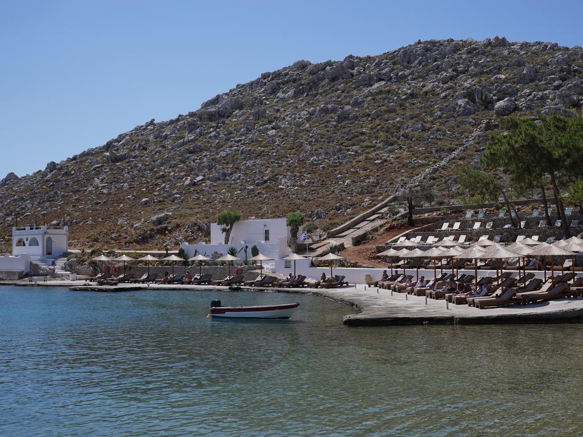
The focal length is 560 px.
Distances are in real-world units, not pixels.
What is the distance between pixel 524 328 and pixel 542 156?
19143 mm

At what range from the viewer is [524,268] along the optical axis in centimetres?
2814

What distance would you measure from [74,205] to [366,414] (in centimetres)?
7552

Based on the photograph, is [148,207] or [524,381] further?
[148,207]

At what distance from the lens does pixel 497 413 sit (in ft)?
33.3

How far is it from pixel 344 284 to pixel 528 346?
19.4 m

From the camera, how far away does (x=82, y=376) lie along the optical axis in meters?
14.1

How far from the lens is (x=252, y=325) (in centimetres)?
2231

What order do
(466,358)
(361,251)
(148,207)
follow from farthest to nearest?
1. (148,207)
2. (361,251)
3. (466,358)

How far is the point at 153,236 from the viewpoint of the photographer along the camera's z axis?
61.7m

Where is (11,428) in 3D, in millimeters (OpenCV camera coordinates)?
(-5240, 3939, 10398)

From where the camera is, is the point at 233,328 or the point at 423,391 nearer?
the point at 423,391

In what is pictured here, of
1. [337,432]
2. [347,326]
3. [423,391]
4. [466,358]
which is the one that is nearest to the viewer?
[337,432]

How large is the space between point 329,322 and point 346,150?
2307 inches

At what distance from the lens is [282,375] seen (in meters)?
13.5

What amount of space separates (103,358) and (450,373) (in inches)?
385

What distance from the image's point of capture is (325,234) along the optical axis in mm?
50156

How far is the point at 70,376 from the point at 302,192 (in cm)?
5507

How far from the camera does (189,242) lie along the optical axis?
5822 cm

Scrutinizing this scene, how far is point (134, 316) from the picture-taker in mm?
25594

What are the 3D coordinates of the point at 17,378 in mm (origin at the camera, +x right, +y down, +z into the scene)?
(-7000, 4078, 14180)

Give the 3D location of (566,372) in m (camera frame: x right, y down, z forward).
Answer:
(6.24, 3.51, 12.59)

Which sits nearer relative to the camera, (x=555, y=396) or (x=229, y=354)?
(x=555, y=396)
